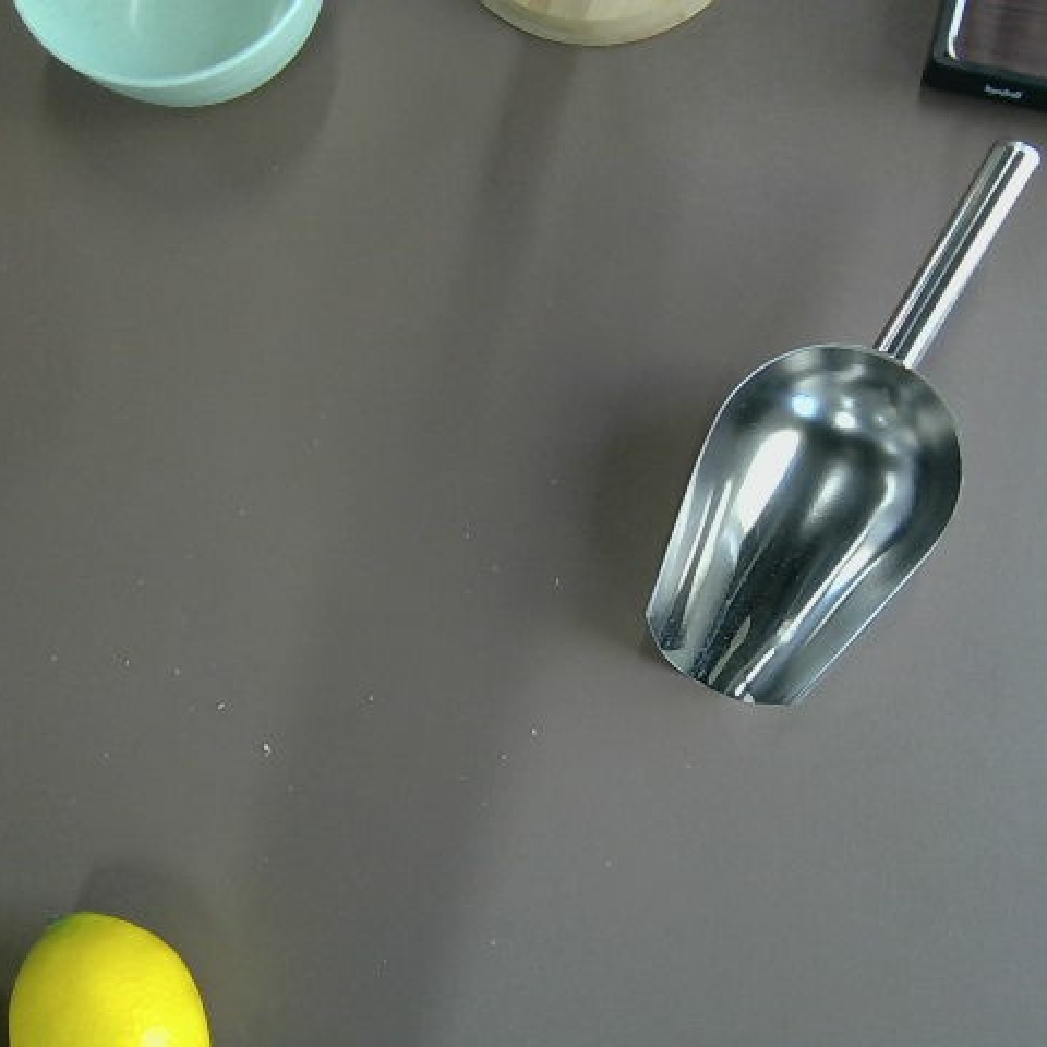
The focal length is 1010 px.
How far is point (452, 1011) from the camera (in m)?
0.415
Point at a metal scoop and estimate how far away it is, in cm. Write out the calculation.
Location: (819, 500)
Edge pixels: (708, 686), (1018, 142)
Size in the image = √((1018 - 708)² + (686 - 142)²) = 626 px
Physical size ≈ 24.1 cm
Distance from the camera = focal length · physical size / size in the image = 1010 · 24.1 / 626 = 38.9 cm
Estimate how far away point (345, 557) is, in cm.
43.7
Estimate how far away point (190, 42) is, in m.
0.453
